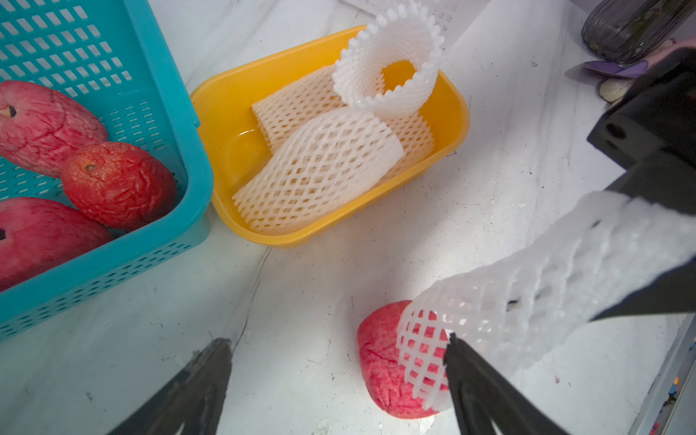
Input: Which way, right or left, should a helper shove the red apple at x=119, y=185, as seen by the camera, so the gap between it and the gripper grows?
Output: left
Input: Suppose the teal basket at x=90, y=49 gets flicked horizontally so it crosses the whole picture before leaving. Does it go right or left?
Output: right
